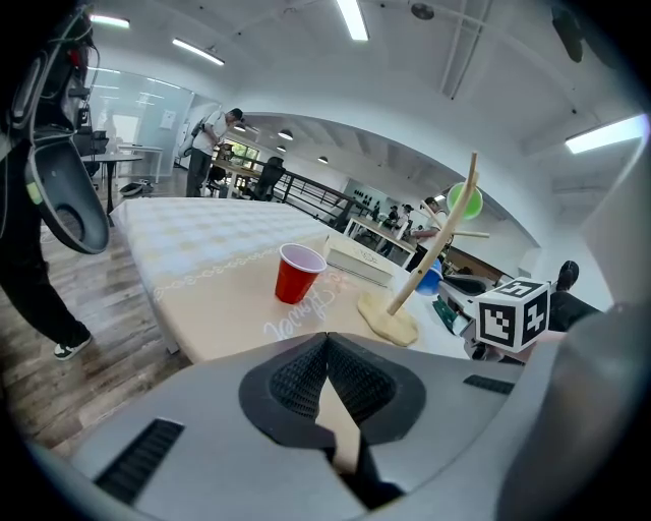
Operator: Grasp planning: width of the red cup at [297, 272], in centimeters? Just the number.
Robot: 5.6
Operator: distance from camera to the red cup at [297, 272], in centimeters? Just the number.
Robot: 20.0
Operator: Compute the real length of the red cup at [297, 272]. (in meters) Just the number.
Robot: 0.092
